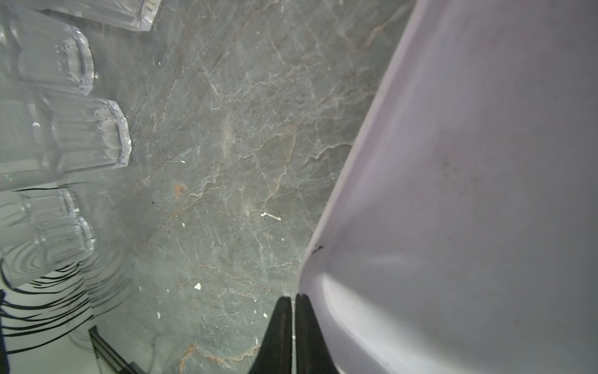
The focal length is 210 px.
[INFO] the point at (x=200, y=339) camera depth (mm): 203
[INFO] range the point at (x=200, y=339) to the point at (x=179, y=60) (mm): 229
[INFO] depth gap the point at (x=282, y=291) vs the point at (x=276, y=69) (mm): 24
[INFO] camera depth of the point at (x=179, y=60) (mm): 147
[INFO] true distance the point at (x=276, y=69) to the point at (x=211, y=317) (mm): 192
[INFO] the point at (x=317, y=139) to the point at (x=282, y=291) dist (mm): 89
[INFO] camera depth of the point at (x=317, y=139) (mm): 100
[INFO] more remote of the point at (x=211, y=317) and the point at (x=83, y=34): point at (x=83, y=34)
